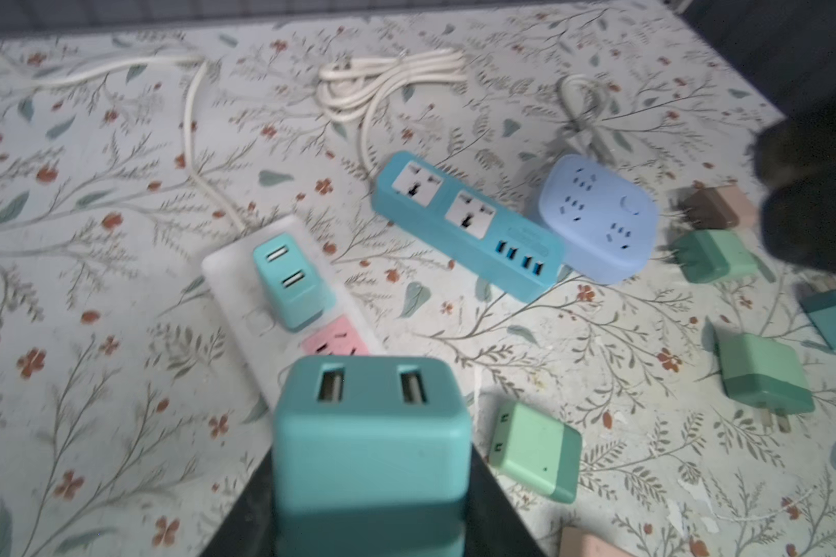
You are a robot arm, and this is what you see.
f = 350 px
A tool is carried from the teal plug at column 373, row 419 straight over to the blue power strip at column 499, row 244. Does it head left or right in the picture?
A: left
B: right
B
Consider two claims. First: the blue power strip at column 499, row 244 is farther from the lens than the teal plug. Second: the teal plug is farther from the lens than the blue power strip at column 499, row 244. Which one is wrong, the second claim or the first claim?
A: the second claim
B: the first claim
A
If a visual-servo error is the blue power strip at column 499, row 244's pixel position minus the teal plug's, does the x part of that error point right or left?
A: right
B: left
A
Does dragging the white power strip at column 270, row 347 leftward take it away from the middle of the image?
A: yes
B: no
A
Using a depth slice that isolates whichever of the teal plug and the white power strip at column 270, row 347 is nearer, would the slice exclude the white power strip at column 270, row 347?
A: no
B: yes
B
